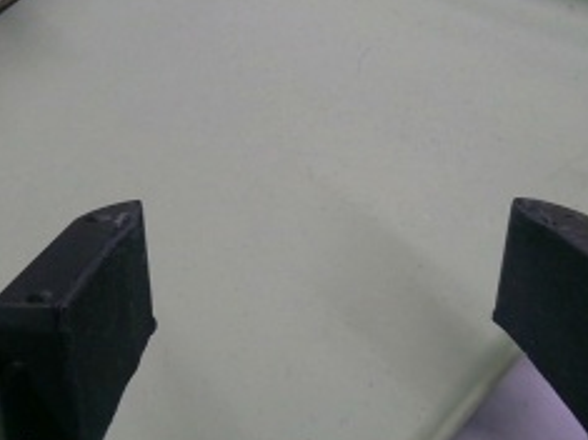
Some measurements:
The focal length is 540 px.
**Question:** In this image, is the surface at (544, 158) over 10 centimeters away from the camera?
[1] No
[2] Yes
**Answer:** [2]

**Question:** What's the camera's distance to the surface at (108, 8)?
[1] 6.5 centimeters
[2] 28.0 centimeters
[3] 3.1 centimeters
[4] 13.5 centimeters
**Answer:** [2]

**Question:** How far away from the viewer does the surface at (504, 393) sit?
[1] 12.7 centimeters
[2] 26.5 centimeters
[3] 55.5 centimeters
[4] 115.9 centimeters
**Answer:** [1]

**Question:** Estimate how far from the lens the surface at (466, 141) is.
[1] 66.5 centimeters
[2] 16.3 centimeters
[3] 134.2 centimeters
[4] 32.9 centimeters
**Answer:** [2]

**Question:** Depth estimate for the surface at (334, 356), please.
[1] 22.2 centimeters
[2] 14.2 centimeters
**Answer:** [2]

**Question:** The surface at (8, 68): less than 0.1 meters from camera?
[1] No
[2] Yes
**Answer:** [1]

